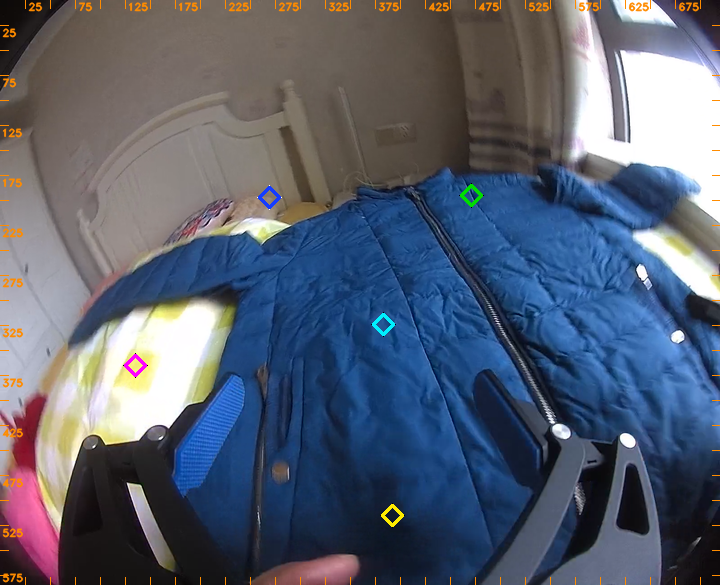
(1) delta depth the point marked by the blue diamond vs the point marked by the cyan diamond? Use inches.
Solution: 33.9
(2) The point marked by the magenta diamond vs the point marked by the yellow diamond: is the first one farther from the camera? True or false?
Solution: True.
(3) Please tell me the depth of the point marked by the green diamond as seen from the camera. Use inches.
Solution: 15.9
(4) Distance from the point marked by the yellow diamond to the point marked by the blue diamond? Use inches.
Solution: 46.3
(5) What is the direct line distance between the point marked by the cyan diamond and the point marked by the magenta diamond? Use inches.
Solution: 10.9
